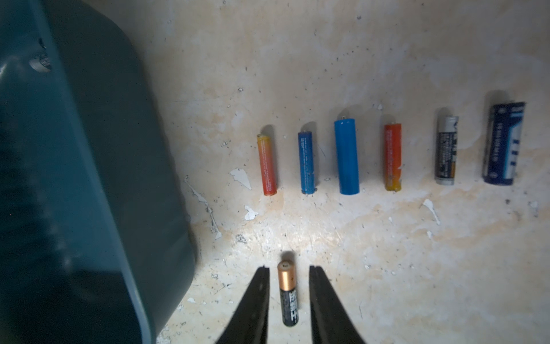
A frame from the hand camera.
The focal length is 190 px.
### How far is the black copper-topped battery at (288, 294) from me, looking through this camera? Measure in inches.
6.0 inches

### Tell which is farther away: the point at (82, 246) or the point at (228, 42).
the point at (82, 246)

### I need the actual distance from the point at (300, 191) to the black copper-topped battery at (288, 294), not the on-screen one. Measure in inches.
3.0 inches

### Is distance camera to the point at (300, 191) smaller than 8 inches?
yep

